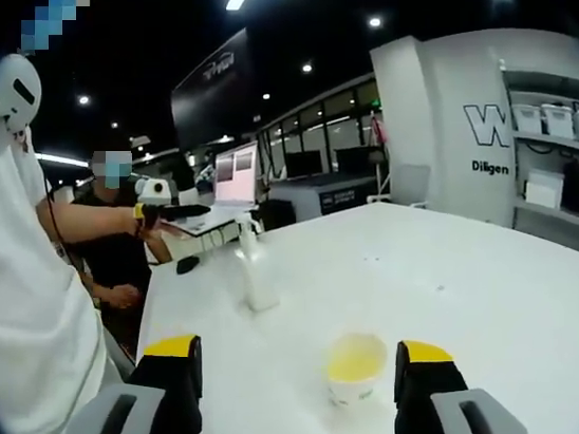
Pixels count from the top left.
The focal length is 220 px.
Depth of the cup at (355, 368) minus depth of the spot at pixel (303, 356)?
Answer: roughly -4.3 in
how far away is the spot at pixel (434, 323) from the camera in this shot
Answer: roughly 11.3 in
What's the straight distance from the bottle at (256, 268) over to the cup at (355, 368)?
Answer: roughly 10.3 in
